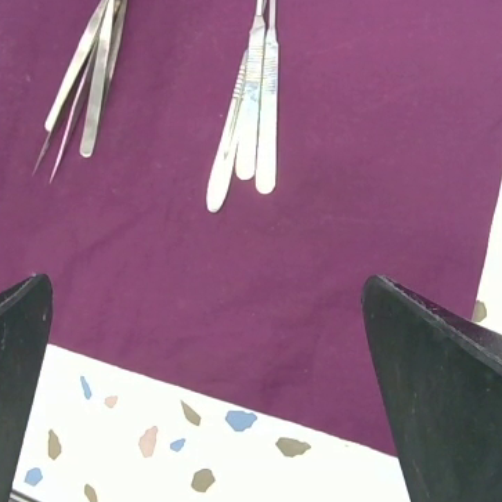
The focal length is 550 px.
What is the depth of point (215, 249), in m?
0.328
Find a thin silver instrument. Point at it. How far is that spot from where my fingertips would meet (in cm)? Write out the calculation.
Where the fingertips would meet: pixel (206, 289), depth: about 14.9 cm
Thin silver instrument: pixel (266, 159), depth: about 32.4 cm
Forward = object depth - fingertip depth = 32.4 - 14.9 = 17.5 cm
Right of the fingertips: about 3.4 cm
Down from the fingertips: about -5.6 cm
Straight-line distance = sqrt(forward^2 + right^2 + down^2) = sqrt(17.5^2 + 3.4^2 + (-5.6)^2) = 18.7 cm
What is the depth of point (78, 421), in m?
0.345
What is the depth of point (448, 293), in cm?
28.3
